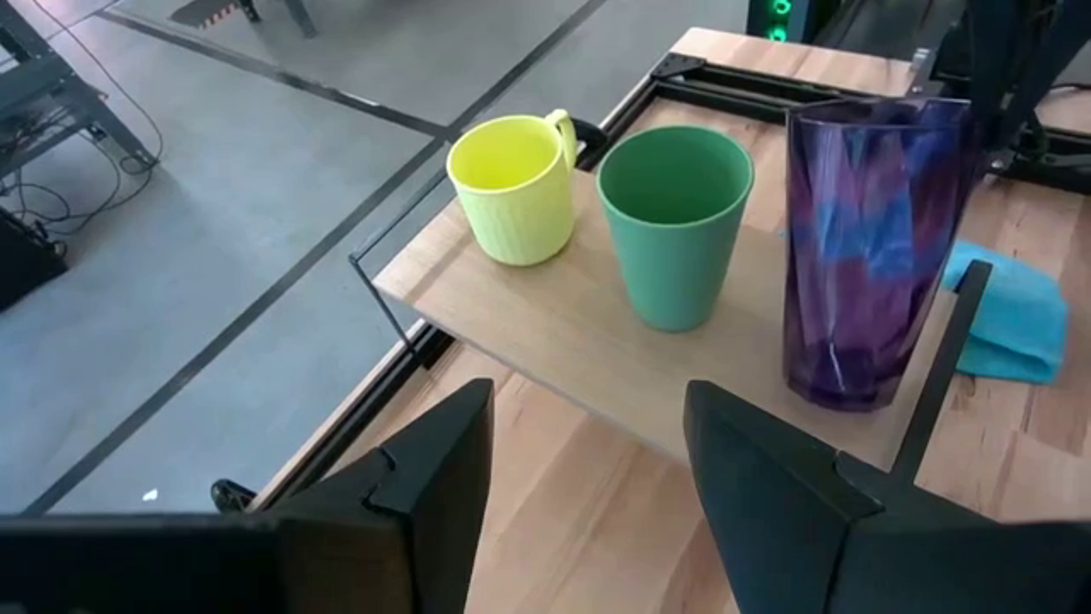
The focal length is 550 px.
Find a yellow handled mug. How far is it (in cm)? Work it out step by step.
Position in the image: (513, 156)
Edge pixels: (506, 116), (525, 265)
Size in pixels = √((525 − 506)² + (265 − 116)²) = 150 px
Real size ≈ 11.5 cm
Distance = focal length × real size / size in pixels = 550 × 11.5 / 150 = 42.2 cm
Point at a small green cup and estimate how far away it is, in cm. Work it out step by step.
Position in the image: (675, 173)
Edge pixels: (636, 312), (690, 127)
Size in pixels = √((690 − 636)² + (312 − 127)²) = 193 px
Real size ≈ 12.4 cm
Distance = focal length × real size / size in pixels = 550 × 12.4 / 193 = 35.3 cm
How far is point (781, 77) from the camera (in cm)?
74.4
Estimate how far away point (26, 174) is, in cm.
277.2
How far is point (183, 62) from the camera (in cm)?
324.6
